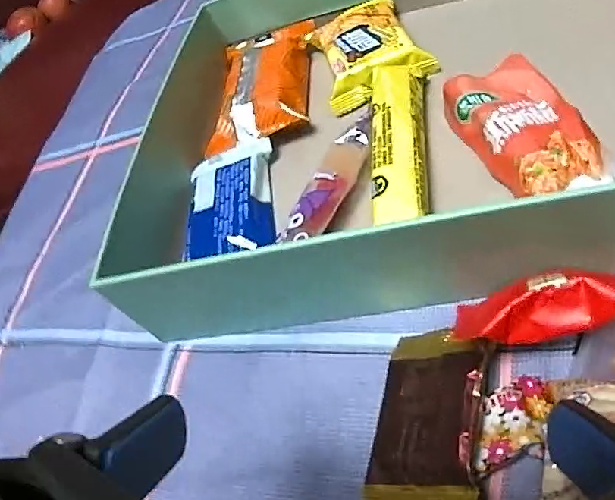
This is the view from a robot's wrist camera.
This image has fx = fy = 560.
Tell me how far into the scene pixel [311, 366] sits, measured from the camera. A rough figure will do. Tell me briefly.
Estimated at 24 cm.

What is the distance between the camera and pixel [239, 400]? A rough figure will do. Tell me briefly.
Roughly 24 cm from the viewpoint.

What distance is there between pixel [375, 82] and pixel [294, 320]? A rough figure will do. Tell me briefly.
Looks like 13 cm.

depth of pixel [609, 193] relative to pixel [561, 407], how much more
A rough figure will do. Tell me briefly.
Something like 5 cm.

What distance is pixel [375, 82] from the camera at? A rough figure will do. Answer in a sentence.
The camera is 29 cm from pixel [375, 82].

